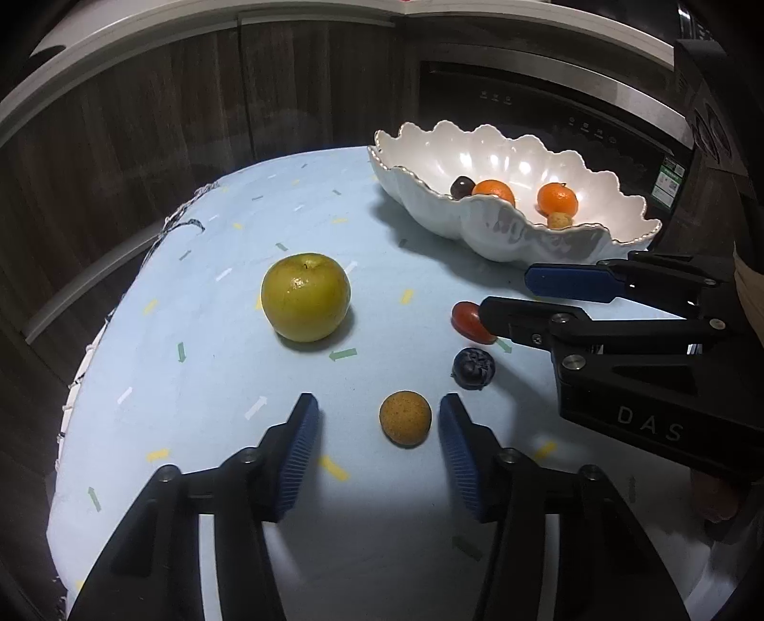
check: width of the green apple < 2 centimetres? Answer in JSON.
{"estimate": false}
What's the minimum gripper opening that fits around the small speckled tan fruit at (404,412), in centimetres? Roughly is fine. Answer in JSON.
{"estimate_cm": 2}
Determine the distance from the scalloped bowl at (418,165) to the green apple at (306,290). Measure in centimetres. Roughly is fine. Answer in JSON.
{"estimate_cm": 23}
